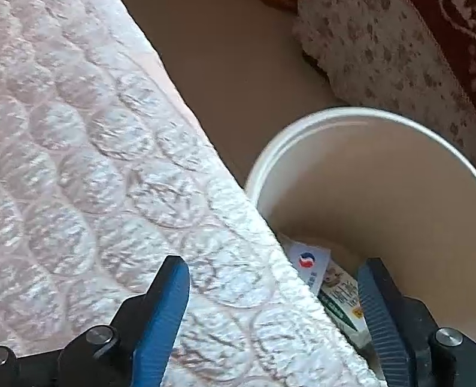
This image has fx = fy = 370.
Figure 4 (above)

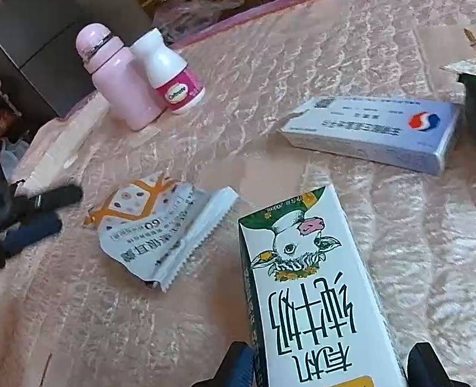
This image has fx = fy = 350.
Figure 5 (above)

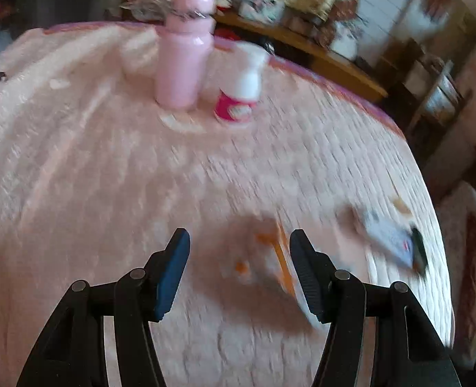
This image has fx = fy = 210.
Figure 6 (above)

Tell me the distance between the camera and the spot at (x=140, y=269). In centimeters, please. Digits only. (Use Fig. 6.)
7.7
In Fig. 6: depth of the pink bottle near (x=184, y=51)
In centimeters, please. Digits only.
19.8
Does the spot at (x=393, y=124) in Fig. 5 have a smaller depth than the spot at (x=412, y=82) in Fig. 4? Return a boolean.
True
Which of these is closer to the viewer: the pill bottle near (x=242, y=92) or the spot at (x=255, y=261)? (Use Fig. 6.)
spot at (x=255, y=261)
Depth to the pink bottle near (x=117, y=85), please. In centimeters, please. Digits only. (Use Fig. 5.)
43.3
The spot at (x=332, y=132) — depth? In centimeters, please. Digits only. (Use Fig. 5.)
20.9
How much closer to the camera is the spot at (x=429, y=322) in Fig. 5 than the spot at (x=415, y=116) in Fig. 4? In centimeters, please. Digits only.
51.8
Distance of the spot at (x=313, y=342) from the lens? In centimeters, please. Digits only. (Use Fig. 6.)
15.9
